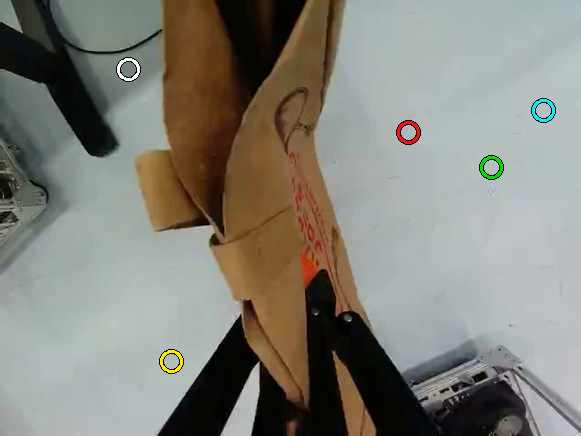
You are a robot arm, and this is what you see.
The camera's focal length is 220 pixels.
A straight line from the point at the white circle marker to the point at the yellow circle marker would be 79.5 cm long.
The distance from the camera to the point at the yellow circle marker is 62.4 cm.
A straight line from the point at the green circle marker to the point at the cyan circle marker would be 17.0 cm long.
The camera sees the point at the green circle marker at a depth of 49.1 cm.
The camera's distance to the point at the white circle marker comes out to 52.6 cm.
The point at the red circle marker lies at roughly 49.7 cm from the camera.
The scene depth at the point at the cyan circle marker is 46.7 cm.
